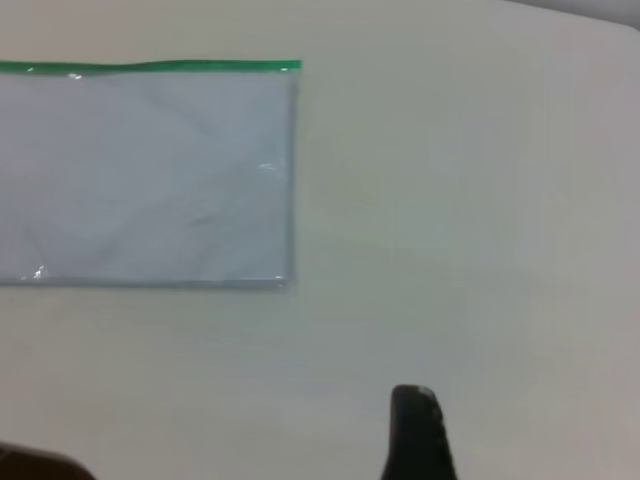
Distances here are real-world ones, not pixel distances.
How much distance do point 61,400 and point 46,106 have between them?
27.7 centimetres

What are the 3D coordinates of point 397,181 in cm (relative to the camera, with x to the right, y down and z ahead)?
(6.9, -5.2, 58.7)

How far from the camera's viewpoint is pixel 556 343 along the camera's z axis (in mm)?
517

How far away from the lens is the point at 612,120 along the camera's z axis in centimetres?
65.1

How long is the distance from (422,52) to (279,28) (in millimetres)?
147

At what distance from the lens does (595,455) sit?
472 millimetres

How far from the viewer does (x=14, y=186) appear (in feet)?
1.794

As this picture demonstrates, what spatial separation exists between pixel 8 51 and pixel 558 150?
523mm

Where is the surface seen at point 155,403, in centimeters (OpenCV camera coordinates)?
(-11.6, 11.5, 46.2)

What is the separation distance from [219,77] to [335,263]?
22.7 cm

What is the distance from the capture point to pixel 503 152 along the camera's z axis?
615 mm

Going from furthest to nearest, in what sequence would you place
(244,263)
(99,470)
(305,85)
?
(305,85)
(244,263)
(99,470)

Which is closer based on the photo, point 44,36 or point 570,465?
point 570,465

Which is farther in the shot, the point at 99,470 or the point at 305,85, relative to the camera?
the point at 305,85

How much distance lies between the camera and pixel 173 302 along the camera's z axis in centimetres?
50.5

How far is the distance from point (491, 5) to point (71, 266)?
1.684 feet

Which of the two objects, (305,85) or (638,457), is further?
(305,85)

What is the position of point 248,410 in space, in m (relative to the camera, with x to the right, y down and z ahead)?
(-0.050, 0.121, 0.465)

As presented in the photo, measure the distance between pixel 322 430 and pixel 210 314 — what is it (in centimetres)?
12.2

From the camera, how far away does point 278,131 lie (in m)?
0.604

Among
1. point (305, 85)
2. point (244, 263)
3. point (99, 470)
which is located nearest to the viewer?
point (99, 470)

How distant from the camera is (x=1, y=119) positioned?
1.912ft

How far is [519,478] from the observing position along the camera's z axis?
0.458m
